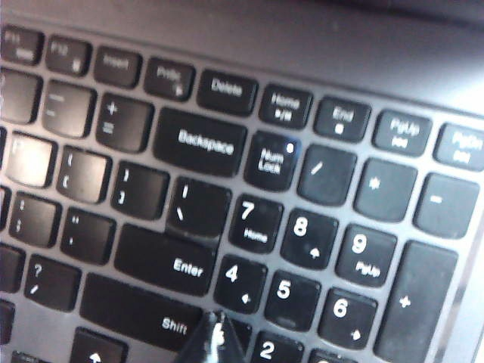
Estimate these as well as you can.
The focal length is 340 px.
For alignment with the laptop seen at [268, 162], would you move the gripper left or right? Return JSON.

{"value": "right"}

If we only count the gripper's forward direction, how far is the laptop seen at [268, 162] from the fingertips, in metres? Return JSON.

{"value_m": 0.024}

